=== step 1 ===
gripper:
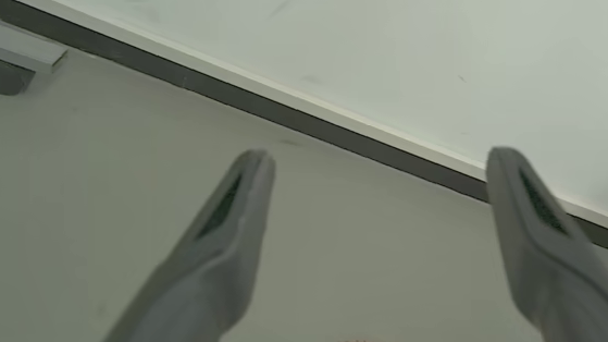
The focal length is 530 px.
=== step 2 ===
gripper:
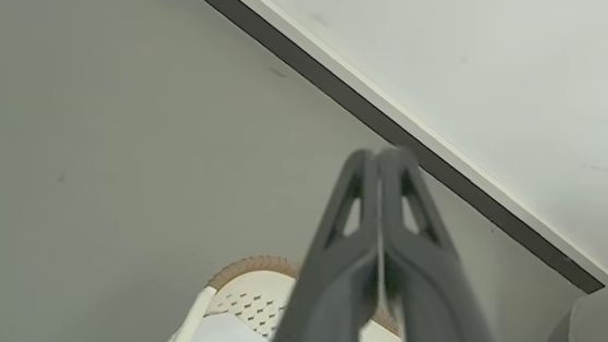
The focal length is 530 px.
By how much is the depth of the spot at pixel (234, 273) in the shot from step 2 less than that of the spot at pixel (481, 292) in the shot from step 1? 32.0 centimeters
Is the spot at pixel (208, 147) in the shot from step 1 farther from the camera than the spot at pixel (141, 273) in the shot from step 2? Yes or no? yes
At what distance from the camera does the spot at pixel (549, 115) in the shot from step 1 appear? roughly 75.6 centimeters
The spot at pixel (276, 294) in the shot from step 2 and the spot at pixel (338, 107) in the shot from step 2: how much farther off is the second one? roughly 38.1 centimeters
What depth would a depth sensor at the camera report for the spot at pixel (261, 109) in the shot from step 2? roughly 76.5 centimeters
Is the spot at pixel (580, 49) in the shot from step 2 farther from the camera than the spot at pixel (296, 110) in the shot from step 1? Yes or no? no
